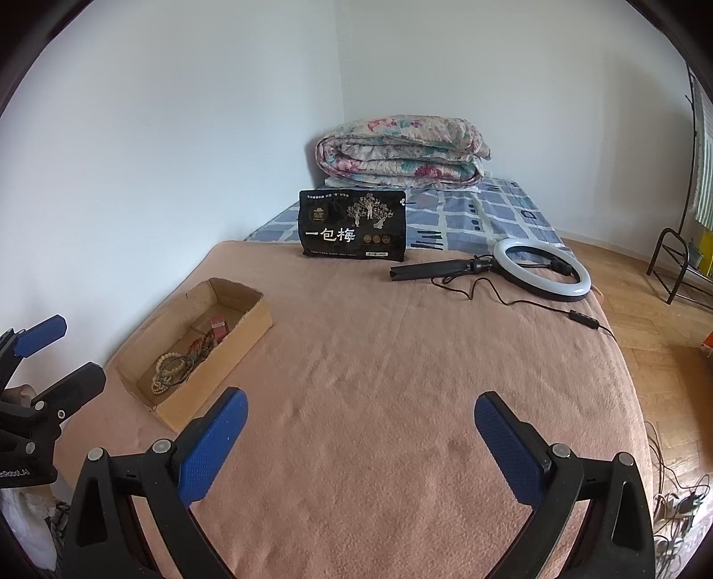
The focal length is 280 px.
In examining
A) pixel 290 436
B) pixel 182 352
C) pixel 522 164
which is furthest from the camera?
pixel 522 164

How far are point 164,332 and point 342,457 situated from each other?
1.254ft

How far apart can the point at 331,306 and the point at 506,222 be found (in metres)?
0.683

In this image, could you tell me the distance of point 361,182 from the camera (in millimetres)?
1123

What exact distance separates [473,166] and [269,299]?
3.170 ft

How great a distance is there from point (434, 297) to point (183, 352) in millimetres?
462

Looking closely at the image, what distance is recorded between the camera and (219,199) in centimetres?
68.8

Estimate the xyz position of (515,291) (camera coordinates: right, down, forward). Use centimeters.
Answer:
(30.9, -3.6, 47.8)

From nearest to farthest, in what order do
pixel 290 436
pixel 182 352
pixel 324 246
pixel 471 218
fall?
pixel 290 436 → pixel 182 352 → pixel 324 246 → pixel 471 218

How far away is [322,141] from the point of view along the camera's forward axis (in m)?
1.019

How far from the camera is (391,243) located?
0.563 meters

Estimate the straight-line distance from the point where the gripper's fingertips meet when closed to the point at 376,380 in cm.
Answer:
23.6

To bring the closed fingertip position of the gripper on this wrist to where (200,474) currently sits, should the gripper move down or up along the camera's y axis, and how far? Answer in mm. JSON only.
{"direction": "down", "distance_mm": 17}

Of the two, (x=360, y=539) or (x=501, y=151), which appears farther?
(x=501, y=151)

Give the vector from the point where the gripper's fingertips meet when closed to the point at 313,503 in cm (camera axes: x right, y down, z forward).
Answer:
(-4.9, 16.8, 10.4)

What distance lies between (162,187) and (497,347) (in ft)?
2.554

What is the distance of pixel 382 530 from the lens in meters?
0.206

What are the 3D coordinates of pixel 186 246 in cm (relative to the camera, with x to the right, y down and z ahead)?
(-45.4, -16.5, 60.9)

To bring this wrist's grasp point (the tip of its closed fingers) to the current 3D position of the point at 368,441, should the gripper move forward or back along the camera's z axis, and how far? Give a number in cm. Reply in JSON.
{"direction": "forward", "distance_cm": 16.0}

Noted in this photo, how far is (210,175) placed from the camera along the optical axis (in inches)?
24.75

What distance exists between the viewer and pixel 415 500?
0.751 ft

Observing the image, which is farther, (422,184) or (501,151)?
(501,151)

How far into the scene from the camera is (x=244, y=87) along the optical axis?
2.037 ft

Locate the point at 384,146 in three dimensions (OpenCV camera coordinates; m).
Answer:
(0.112, -0.690, 1.010)

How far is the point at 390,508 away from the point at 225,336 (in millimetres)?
312

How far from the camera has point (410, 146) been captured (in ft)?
3.216
